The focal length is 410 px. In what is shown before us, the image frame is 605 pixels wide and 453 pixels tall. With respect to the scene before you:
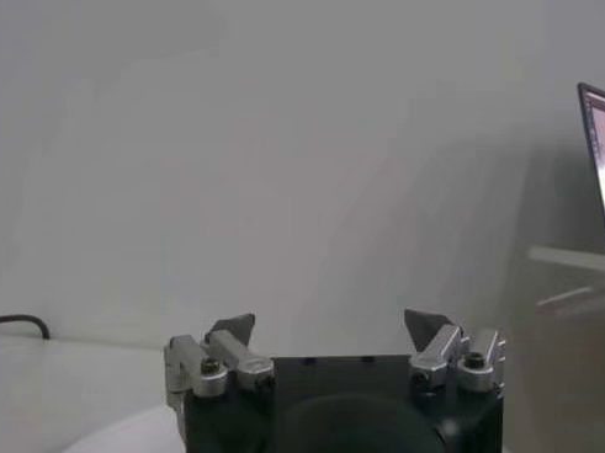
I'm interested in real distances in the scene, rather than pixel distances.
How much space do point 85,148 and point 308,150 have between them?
11.07 inches

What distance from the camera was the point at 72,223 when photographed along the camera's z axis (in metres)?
0.508

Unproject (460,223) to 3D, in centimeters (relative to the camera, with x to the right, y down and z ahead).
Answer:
(24.6, -0.5, 62.2)

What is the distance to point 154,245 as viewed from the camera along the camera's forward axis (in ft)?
1.735

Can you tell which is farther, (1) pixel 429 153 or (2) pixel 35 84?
(1) pixel 429 153

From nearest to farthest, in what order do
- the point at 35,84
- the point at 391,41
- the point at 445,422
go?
the point at 445,422, the point at 35,84, the point at 391,41

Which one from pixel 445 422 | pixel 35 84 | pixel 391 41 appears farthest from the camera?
pixel 391 41

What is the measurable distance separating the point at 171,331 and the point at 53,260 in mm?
167

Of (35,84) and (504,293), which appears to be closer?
(35,84)

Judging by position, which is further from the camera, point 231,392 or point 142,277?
point 142,277

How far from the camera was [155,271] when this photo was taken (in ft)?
1.737

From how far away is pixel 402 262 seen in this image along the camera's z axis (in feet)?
1.978

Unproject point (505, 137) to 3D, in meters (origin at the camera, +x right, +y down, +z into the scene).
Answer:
(0.324, -0.142, 0.632)

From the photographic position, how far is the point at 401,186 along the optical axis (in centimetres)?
59.9

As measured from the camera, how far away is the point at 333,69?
0.568 m

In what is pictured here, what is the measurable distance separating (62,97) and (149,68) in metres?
0.109

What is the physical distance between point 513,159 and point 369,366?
591 mm

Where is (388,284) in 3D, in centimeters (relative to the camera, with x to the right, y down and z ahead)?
(12.9, 8.7, 59.9)

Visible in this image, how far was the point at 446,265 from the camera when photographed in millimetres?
618

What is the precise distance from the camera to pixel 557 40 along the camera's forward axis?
2.120 feet

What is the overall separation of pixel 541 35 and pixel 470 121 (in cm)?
19.4

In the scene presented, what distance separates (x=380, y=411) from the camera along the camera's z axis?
0.412 ft

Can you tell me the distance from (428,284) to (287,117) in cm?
32.3
